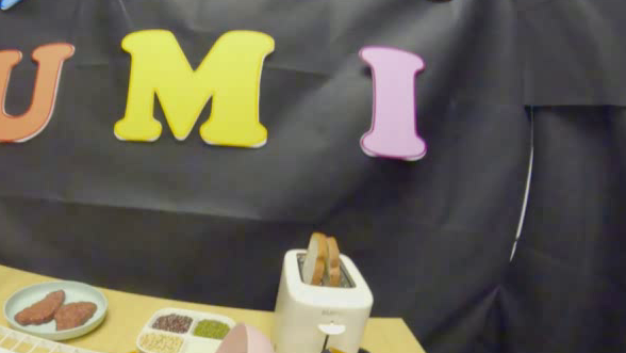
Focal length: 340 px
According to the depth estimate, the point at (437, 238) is 0.817 metres from the camera.
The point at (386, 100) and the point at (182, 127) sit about 0.470 metres from each other.
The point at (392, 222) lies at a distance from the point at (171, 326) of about 0.550 metres.
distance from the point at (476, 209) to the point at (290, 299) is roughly 0.613 metres
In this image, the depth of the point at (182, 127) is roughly 0.702 metres.
